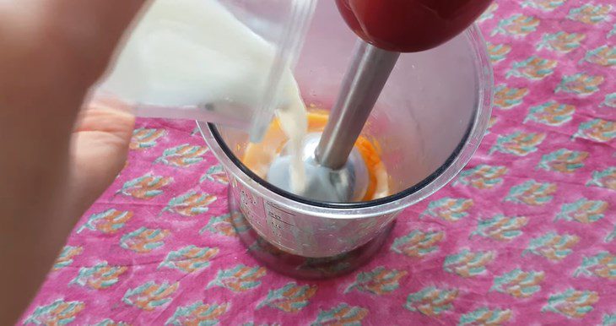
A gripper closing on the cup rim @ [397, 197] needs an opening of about 11.8 cm.
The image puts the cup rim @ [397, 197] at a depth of 41.5 cm.
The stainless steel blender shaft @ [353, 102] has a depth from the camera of 42.1 cm.
